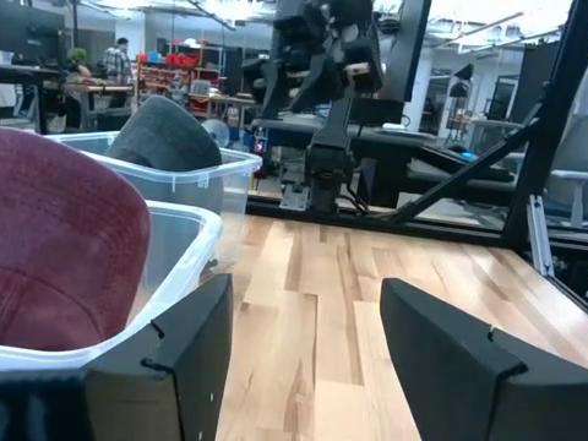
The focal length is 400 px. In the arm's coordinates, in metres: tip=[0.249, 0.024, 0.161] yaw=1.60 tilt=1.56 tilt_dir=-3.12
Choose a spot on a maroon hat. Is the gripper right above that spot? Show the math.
Maroon hat: pixel (5, 246)
Where the gripper would land: below the picture
Offset right in the picture ≈ -0.156 m
Offset up in the picture ≈ 0.104 m
Picture right, in the arm's axes = (cos(yaw), sin(yaw)) = (cos(1.60), sin(1.60)) = (-0.029, 1.000)
Picture up, in the arm's axes = (-sin(yaw), cos(yaw)) = (-1.000, -0.029)
Move = offset right * picture right + offset up * picture up = -0.156 * (-0.029, 1.000) + 0.104 * (-1.000, -0.029) = (-0.099, -0.159) m
New position = tip + move = (0.249, 0.024) + (-0.099, -0.159) = (0.150, -0.135) m
Distance to move = sqrt((-0.099)^2 + (-0.159)^2) = 0.187 m
Lined up (within 0.02 m)? 0.187 >= 0.02, so no
